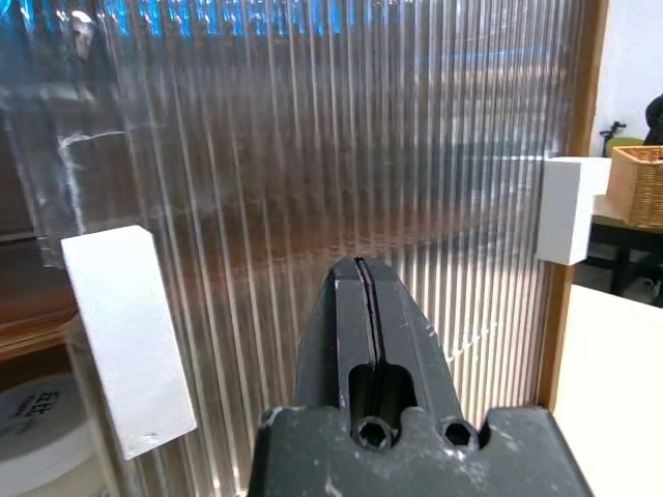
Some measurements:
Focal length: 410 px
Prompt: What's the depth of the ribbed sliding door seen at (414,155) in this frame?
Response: It's 17 cm away.

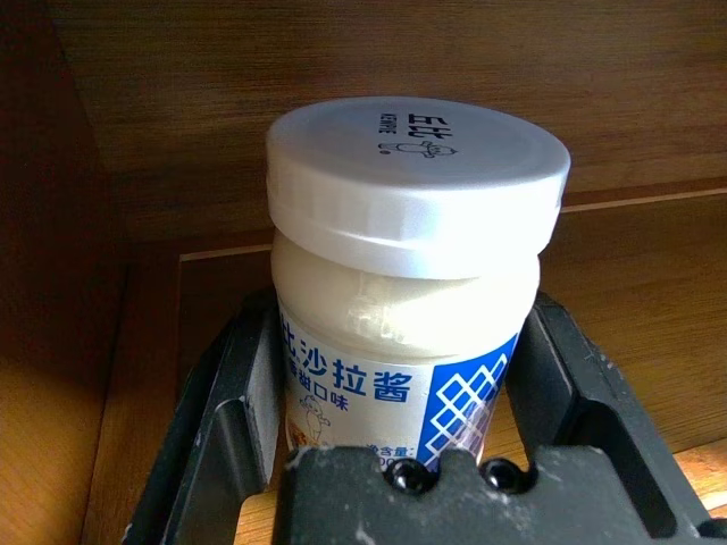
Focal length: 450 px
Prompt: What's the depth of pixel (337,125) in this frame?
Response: It's 8 cm away.

